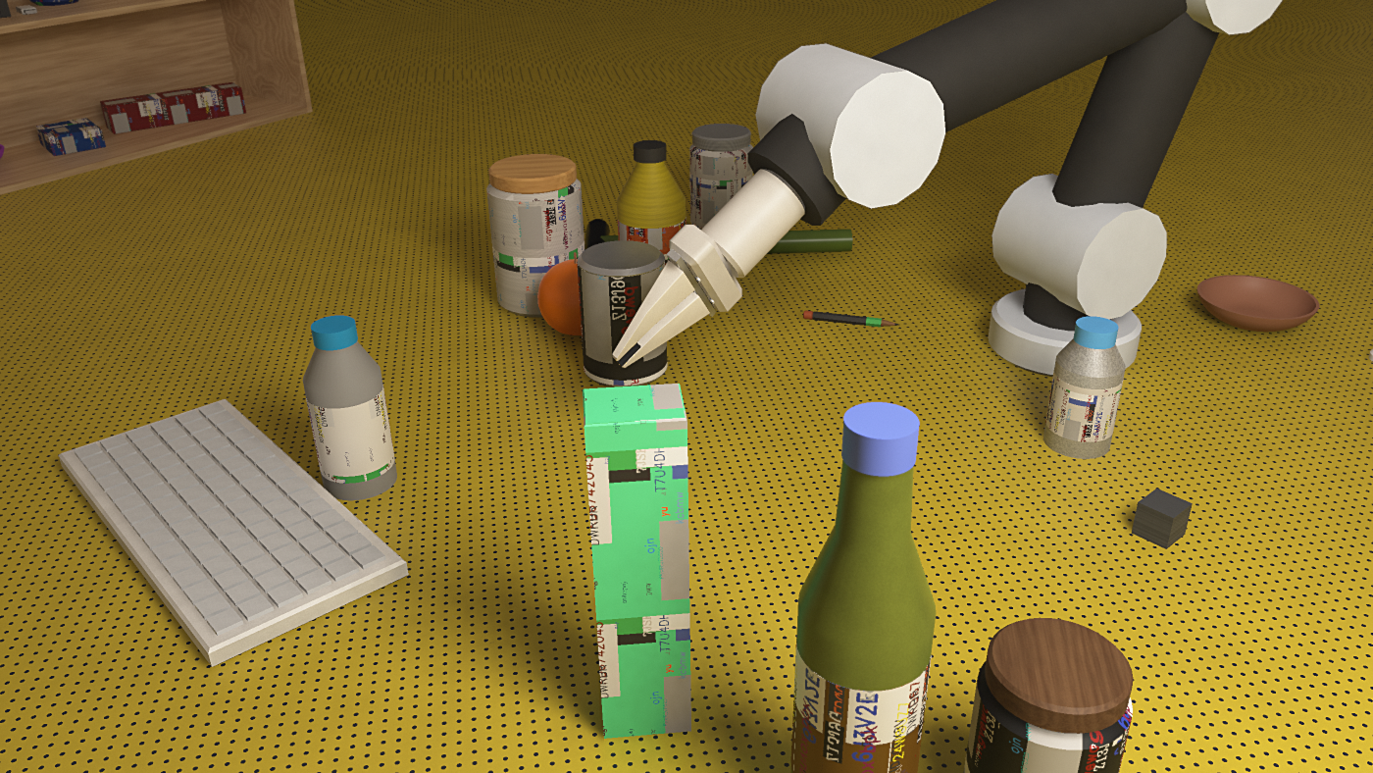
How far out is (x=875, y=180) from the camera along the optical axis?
80.5cm

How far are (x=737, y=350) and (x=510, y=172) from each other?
271mm

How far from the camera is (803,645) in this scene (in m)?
0.492

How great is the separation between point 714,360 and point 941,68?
0.328 meters

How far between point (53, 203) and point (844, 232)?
39.32 inches

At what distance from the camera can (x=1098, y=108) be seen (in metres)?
0.924

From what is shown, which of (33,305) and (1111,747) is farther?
(33,305)

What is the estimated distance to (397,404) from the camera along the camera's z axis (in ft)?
3.100

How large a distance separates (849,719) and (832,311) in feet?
2.152

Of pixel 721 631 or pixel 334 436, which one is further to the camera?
pixel 334 436

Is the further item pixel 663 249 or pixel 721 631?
pixel 663 249

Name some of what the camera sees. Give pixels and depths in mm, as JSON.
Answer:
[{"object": "bowl", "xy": [1256, 302], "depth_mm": 1093}]

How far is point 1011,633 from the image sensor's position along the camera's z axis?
525 mm

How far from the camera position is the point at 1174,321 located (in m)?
1.072

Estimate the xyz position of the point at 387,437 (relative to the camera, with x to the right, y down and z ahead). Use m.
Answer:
(-0.218, 0.037, 0.820)

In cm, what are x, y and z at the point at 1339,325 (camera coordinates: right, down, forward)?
(61.7, -5.8, 106.0)

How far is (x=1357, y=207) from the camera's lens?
1350 millimetres

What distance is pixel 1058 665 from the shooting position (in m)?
0.506
